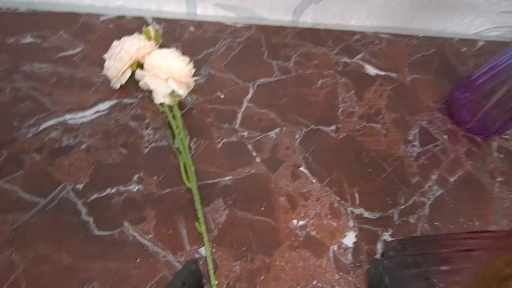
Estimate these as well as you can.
### Which side of the image, left or right, is farther from the red vase @ (508, 286)?
Options: right | left
left

### If the arm must grab whichever item is horizontally nearer the right edge of the image, which does it take, the red vase @ (508, 286) or the stem @ (172, 111)?
Options: the red vase | the stem
the red vase

